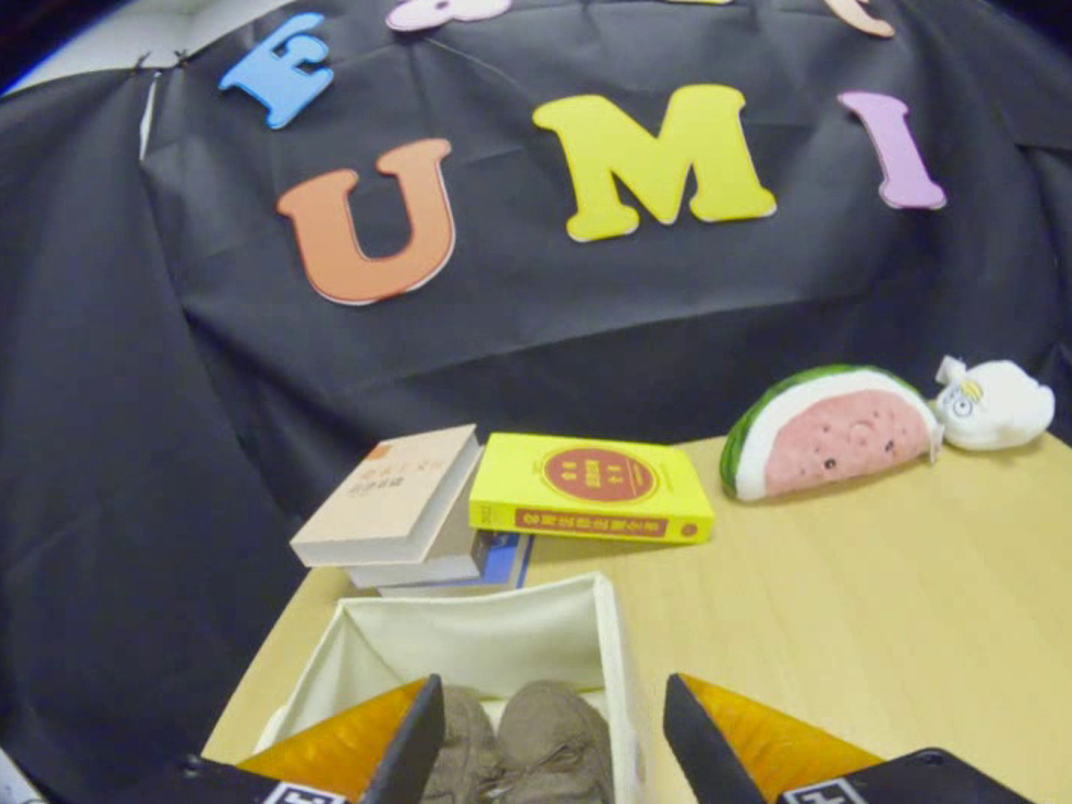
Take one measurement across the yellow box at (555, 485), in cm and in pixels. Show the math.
True span ~ 26.1 cm
Edges: (473, 479), (706, 497)
Apparent span = sqrt((706 - 473)**2 + (497 - 479)**2) = 234 px
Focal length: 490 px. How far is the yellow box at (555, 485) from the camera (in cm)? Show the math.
Depth = focal length * true span / apparent span = 490 * 26.1 / 234 = 54.7 cm
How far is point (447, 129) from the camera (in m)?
0.610
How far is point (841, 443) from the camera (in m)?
0.518
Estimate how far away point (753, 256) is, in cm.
69.7
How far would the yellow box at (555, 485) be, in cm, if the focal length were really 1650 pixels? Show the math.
Depth = focal length * true span / apparent span = 1650 * 26.1 / 234 = 184.0 cm
